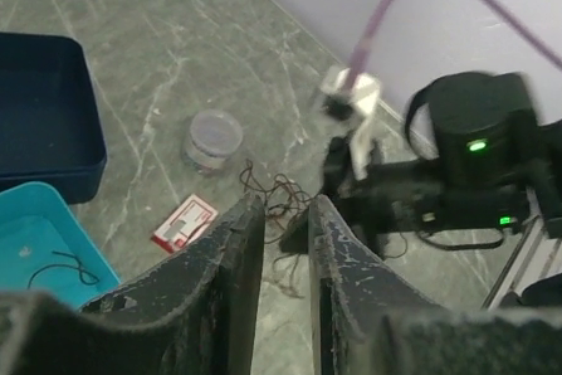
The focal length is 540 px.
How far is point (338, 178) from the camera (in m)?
0.412
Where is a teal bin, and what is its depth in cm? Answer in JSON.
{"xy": [8, 243], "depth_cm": 48.5}
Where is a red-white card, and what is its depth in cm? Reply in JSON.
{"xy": [192, 215], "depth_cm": 57.4}
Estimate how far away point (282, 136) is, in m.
0.734
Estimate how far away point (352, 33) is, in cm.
93.3
